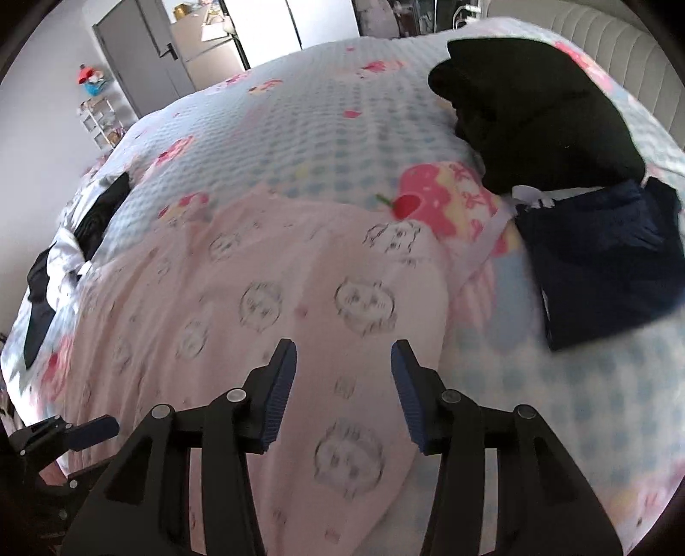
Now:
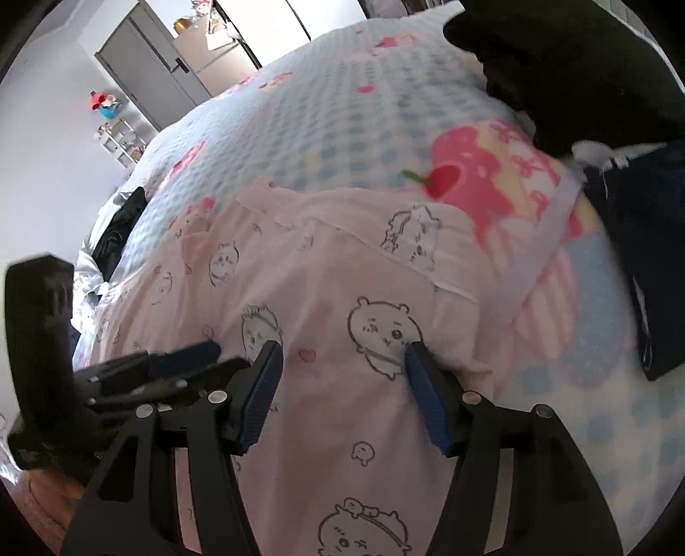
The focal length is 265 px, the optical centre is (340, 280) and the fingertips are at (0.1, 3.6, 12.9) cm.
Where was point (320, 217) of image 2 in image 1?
[313, 220]
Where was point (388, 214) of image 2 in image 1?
[368, 225]
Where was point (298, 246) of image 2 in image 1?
[294, 239]
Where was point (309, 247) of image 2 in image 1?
[304, 240]
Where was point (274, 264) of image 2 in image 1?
[274, 252]
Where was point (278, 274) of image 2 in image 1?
[278, 259]
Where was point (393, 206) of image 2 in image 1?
[372, 220]
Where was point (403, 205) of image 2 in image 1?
[379, 220]
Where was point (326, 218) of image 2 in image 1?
[318, 221]
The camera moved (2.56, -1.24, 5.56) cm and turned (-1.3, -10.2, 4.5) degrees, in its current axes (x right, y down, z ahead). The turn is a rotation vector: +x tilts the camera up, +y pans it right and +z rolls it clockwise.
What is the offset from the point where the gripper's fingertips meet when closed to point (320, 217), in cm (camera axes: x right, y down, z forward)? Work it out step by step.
In image 1: (313, 220)
Lens distortion: small
Without the rotation = (313, 220) rotated by (1.3, 10.2, -4.5) degrees = (355, 214)
Parallax in x = 355 - 320 = 35 px
Pixels from centre = 355 - 340 = 15 px
Depth = (focal length * move right - pixels from centre * move ahead) / parallax = (265 * 2.56 - 15 * 5.56) / 35 = (678.4 - 83.4) / 35 = 595 / 35 = 17.0 cm
Right of the camera = (x - centre x) * depth / focal length = (320 - 340) * 17.0 / 265 = -1.3 cm
Down from the camera = (y - centre y) * depth / focal length = (217 - 280) * 17.0 / 265 = -4.0 cm
From the fingertips = (right, down, depth) - fingertips = (-1.3, -4.0, 17.0) - (0.1, 3.6, 12.9) = (-1.4, -7.6, 4.1) cm
Between the fingers? no
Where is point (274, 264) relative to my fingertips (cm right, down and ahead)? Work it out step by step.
In image 1: (274, 252)
Lens distortion: small
Without the rotation = (274, 252) rotated by (1.3, 10.2, -4.5) degrees = (320, 250)
Parallax in x = 320 - 274 = 46 px
Pixels from centre = 320 - 340 = -20 px
Depth = (focal length * move right - pixels from centre * move ahead) / parallax = (265 * 2.56 - (-20) * 5.56) / 46 = (678.4 - (-111.2)) / 46 = 789.6 / 46 = 17.2 cm
Right of the camera = (x - centre x) * depth / focal length = (274 - 340) * 17.2 / 265 = -4.3 cm
Down from the camera = (y - centre y) * depth / focal length = (264 - 280) * 17.2 / 265 = -1.0 cm
From the fingertips = (right, down, depth) - fingertips = (-4.3, -1.0, 17.2) - (0.1, 3.6, 12.9) = (-4.4, -4.6, 4.3) cm
Between the fingers? no
